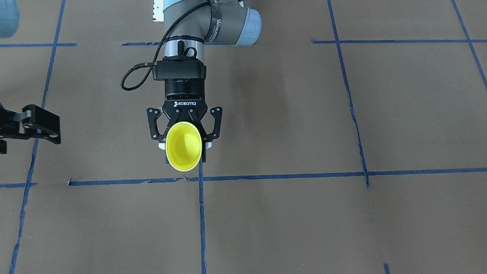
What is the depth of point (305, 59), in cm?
99.2
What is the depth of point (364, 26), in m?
1.053
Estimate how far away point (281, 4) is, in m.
1.067
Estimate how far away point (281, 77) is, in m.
0.963
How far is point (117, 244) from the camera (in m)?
0.763
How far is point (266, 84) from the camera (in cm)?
95.3
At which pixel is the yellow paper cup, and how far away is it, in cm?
(183, 146), 63.3 cm
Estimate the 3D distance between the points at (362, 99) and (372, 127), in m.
0.083
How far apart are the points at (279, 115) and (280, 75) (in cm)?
12.3
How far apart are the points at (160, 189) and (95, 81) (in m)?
0.345
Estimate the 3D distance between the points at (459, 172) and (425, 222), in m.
0.172
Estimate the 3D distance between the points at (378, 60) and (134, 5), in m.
0.728
